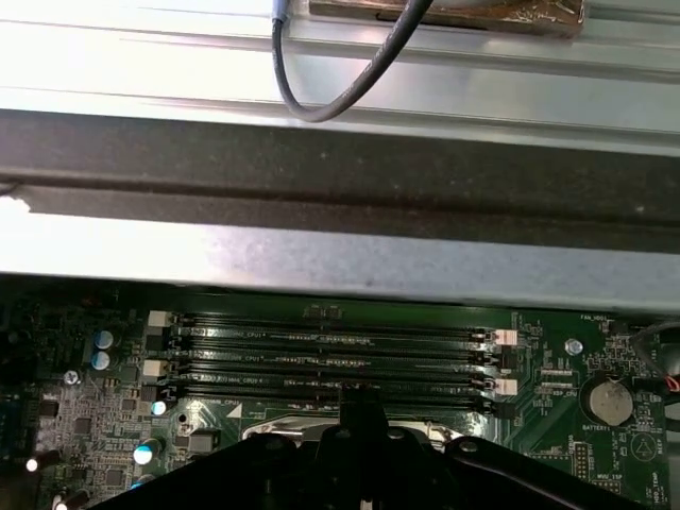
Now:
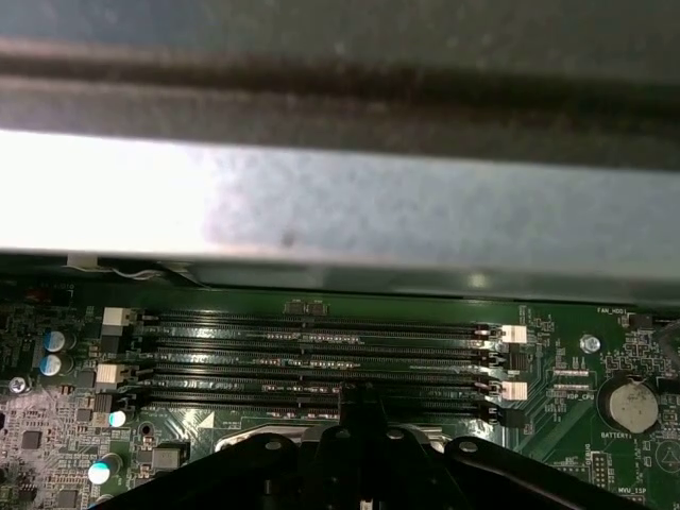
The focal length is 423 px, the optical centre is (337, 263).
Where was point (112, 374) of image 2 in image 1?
[156, 368]
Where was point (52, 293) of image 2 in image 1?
[100, 297]
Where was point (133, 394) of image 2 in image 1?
[173, 386]
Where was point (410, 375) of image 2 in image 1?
[415, 373]
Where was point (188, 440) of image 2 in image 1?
[219, 428]
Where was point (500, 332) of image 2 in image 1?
[494, 335]
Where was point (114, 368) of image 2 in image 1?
[158, 363]
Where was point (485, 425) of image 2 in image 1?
[480, 417]
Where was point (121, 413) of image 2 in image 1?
[162, 403]
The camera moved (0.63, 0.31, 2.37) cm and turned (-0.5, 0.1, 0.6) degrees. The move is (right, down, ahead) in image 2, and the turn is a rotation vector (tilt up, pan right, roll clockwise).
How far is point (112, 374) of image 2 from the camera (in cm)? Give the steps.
Same point in image 1: (156, 368)
Lens distortion: small
With the camera's turn undone = (156, 368) rotated by (0.5, -0.1, -0.6) degrees = (157, 366)
Parallax in x = 157 - 112 = 45 px
Pixels from centre = 157 - 337 = -180 px
Depth = (focal length × move right - pixels from centre × move ahead) / parallax = (423 × 0.63 - (-180) × 2.37) / 45 = (266.49 - (-426.6)) / 45 = 693.09 / 45 = 15.4 cm
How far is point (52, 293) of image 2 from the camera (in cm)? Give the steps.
Same point in image 1: (100, 297)
Lens distortion: small
With the camera's turn undone = (100, 297) rotated by (0.5, -0.1, -0.6) degrees = (100, 296)
Parallax in x = 100 - 52 = 48 px
Pixels from centre = 100 - 337 = -237 px
Depth = (focal length × move right - pixels from centre × move ahead) / parallax = (423 × 0.63 - (-237) × 2.37) / 48 = (266.49 - (-561.69)) / 48 = 828.18 / 48 = 17.3 cm
